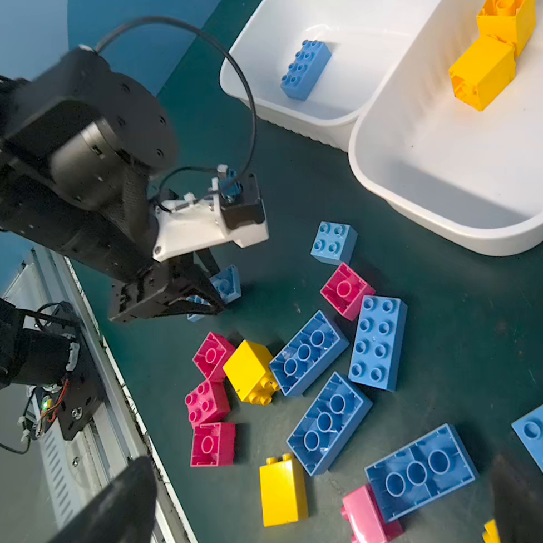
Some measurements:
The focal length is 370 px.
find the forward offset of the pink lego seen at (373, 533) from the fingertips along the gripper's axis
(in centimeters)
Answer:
7 cm
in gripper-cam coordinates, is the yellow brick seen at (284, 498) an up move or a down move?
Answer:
Down
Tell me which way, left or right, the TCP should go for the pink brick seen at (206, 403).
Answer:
Left
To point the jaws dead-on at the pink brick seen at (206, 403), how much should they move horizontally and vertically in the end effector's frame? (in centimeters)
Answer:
Left: 10 cm; down: 18 cm
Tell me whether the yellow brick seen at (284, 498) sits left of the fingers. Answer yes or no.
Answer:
Yes
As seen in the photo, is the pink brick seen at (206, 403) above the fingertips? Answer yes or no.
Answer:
Yes
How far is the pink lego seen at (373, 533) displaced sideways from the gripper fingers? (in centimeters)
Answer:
Right: 4 cm
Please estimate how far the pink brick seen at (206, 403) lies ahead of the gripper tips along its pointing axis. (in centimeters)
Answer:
19 cm
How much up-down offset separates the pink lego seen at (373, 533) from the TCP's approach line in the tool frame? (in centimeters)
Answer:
Down: 16 cm
